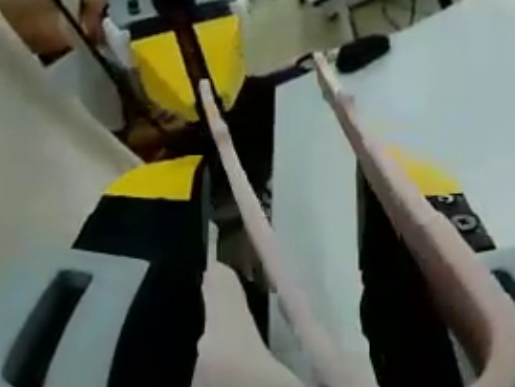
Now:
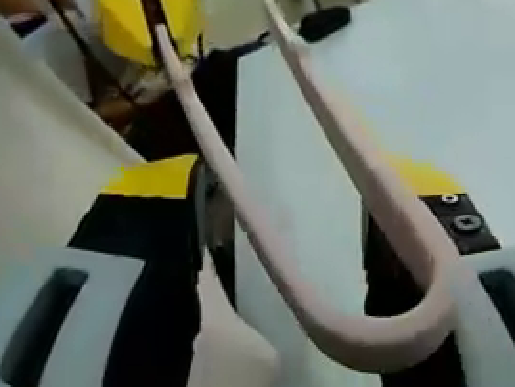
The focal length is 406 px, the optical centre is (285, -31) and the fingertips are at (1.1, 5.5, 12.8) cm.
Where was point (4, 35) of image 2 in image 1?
[34, 76]
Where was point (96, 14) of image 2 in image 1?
[133, 63]
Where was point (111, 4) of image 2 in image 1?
[150, 56]
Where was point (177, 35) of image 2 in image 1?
[220, 90]
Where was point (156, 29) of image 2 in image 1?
[198, 85]
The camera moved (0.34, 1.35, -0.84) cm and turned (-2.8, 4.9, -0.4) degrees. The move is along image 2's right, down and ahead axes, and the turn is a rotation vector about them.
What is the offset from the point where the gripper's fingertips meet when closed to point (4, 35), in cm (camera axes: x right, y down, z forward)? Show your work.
Match in image 1: (34, 76)
Lens distortion: too large to triangulate
Estimated depth ≈ 25.9 cm
Right of the camera ≈ -21.9 cm
Down from the camera ≈ 5.1 cm
From the fingertips = (right, down, depth) - fingertips = (-21.9, 5.1, 25.9) - (1.1, 5.5, 12.8) = (-23.0, -0.4, 13.1) cm
Would closing now pinch that exact spot? no
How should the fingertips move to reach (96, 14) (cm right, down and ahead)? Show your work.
Match in image 1: (133, 63)
Lens distortion: too large to triangulate
Estimated depth ≈ 17.8 cm
Right of the camera ≈ -9.0 cm
Down from the camera ≈ 2.1 cm
From the fingertips = (right, down, depth) - fingertips = (-9.0, 2.1, 17.8) - (1.1, 5.5, 12.8) = (-10.1, -3.4, 5.0) cm
Would closing now pinch that exact spot? no
